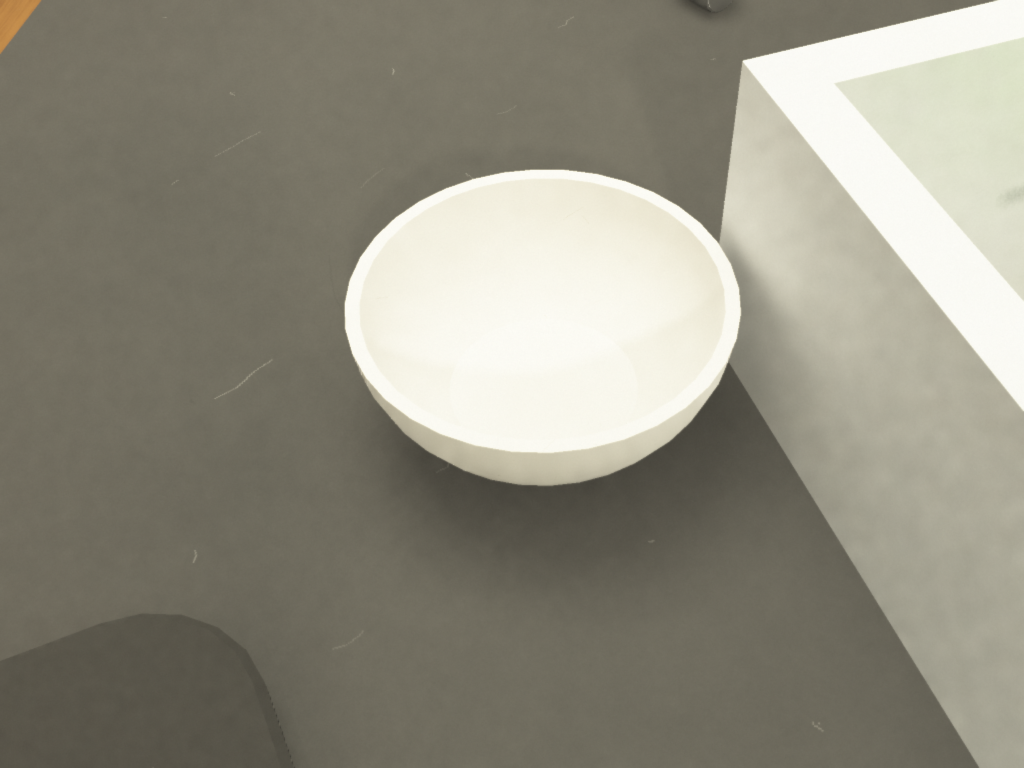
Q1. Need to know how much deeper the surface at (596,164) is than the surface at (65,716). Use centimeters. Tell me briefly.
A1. The surface at (596,164) sits 11.2 cm further back.

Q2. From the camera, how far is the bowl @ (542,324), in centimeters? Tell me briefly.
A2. That's 29.1 cm.

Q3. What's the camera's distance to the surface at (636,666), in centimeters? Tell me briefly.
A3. The surface at (636,666) sits about 23.7 cm away.

